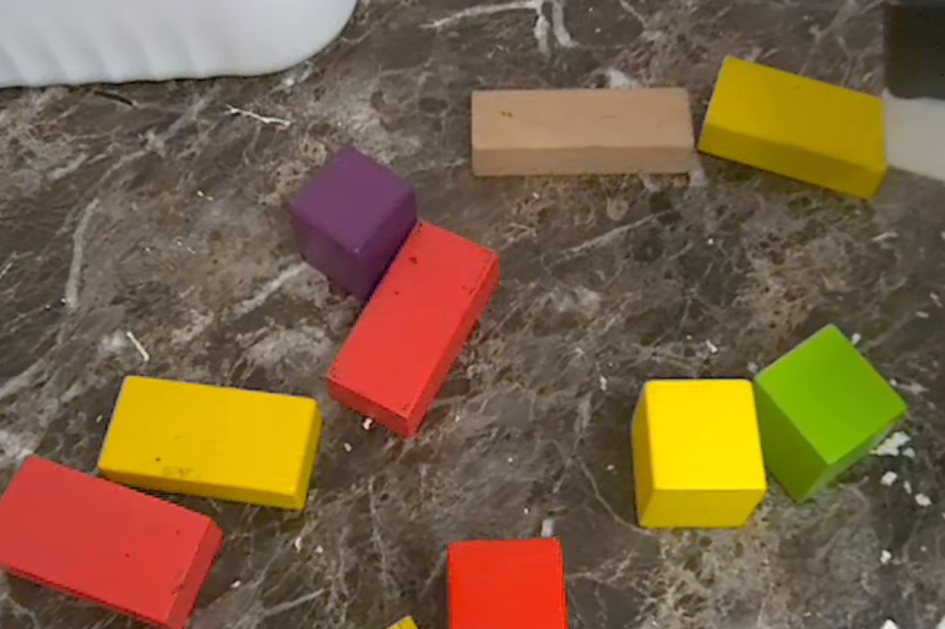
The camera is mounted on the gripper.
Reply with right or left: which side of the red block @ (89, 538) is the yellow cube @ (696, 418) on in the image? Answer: Right
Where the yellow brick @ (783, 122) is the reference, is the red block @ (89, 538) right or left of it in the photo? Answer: Left
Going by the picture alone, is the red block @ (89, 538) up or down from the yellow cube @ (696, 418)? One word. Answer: Down
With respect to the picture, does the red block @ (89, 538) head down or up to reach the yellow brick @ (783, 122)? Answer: Up
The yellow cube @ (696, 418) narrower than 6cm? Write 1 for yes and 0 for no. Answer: 1
